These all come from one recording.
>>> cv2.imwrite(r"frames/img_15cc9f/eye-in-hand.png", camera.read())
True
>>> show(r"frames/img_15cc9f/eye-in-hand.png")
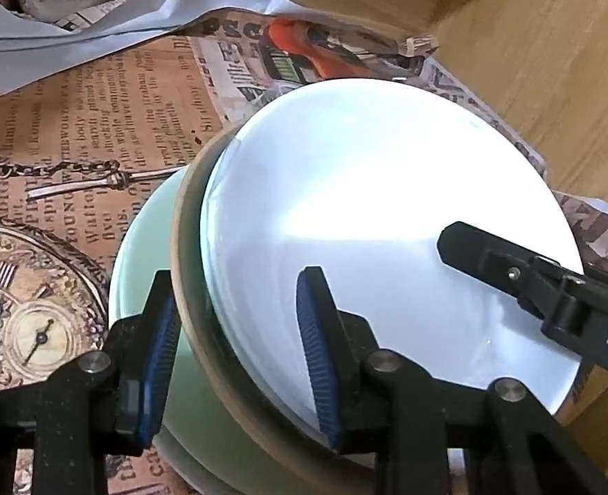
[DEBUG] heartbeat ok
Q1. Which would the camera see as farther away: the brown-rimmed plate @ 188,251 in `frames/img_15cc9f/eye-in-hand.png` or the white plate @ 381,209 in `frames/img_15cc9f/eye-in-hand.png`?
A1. the white plate

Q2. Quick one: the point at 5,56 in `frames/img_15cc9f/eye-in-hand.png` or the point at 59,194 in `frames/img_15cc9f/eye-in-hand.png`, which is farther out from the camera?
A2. the point at 5,56 in `frames/img_15cc9f/eye-in-hand.png`

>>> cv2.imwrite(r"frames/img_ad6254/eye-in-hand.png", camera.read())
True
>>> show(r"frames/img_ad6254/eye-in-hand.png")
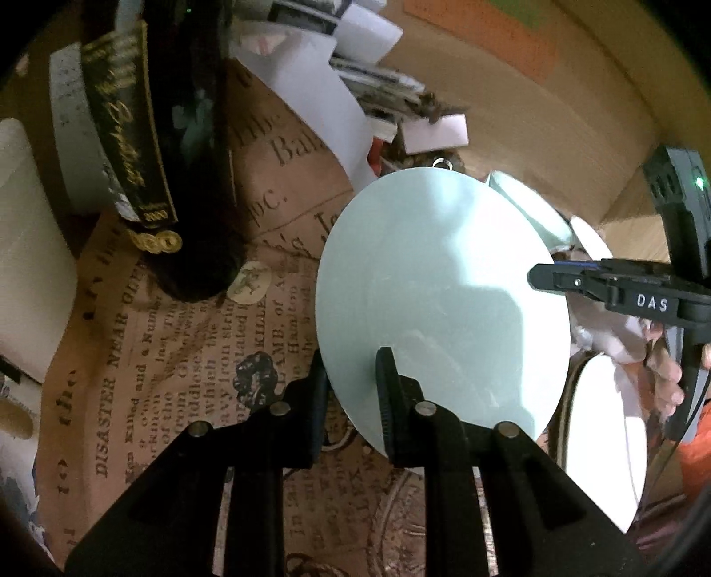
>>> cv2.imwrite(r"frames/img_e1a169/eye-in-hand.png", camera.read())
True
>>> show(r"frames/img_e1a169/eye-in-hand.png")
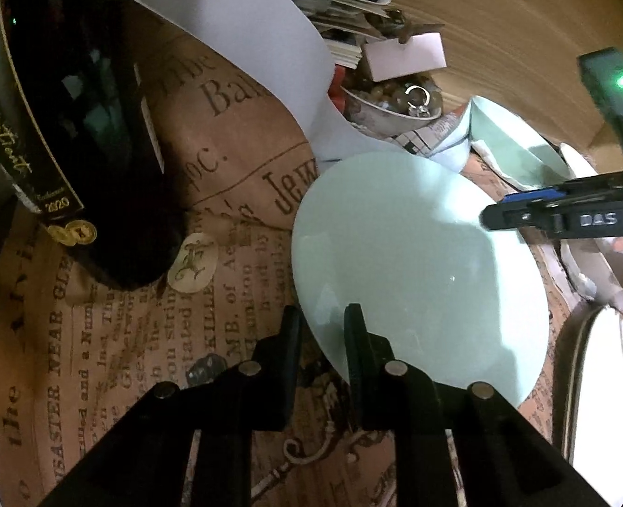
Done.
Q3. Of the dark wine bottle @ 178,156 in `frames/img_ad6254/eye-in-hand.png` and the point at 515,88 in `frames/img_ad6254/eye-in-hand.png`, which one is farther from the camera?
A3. the point at 515,88 in `frames/img_ad6254/eye-in-hand.png`

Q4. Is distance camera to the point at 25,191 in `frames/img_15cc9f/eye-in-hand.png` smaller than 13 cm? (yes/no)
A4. no

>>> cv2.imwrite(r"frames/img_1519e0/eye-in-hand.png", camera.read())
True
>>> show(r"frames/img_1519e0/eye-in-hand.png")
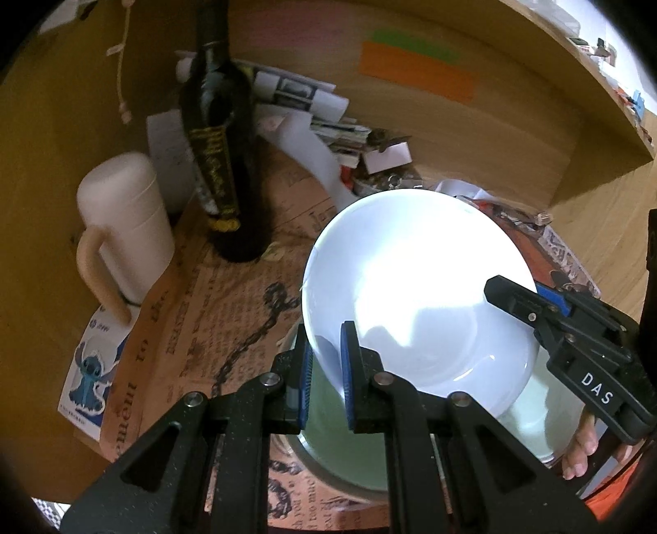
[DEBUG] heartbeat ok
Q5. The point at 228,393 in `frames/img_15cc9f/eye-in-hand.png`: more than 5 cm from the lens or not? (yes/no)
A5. yes

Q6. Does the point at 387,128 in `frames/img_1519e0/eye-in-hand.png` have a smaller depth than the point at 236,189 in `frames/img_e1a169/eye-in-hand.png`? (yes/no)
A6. no

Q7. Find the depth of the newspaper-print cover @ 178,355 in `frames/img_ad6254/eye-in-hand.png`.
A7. about 12.9 cm

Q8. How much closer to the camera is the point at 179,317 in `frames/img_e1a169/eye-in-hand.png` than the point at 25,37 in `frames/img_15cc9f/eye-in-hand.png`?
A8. 12.5 cm

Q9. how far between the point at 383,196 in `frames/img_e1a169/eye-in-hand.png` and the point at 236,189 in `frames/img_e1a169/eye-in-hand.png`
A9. about 8.9 cm

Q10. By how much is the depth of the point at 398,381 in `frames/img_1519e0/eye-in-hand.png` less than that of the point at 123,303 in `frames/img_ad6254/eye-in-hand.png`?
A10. 5.9 cm

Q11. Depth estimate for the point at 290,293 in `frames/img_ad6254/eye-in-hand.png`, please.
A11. about 16.6 cm

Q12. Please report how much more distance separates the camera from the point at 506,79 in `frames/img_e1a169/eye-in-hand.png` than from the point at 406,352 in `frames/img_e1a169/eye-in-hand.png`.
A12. about 11.6 cm

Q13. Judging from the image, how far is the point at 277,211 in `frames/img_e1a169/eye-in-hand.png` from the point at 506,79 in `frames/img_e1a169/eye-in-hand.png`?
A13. about 33.8 cm

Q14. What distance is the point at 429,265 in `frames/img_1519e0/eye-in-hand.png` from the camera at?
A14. about 16.6 cm

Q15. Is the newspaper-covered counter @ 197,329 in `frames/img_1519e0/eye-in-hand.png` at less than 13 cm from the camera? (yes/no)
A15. no

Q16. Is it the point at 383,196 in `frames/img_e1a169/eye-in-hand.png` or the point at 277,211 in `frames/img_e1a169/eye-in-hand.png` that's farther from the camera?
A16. the point at 383,196 in `frames/img_e1a169/eye-in-hand.png`

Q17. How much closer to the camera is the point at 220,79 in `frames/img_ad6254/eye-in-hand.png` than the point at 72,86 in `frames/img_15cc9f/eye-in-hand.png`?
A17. 17.1 cm

